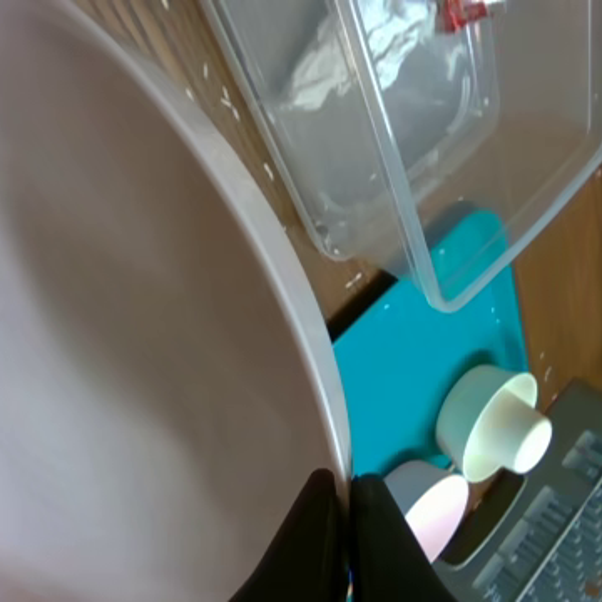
Is the white cup at pixel <495, 433> too wide for a parallel gripper with a 2.7 inches stroke? Return a boolean.
Answer:
True
With respect to the picture, does the white cup at pixel <495, 433> head down or up to reach the grey dish rack at pixel <550, 529>?
Answer:
Down.
Keeping the camera still, which direction would the white cup at pixel <495, 433> have to move to be centred left-to-right in the image? Answer left or right.
Answer:
Left.
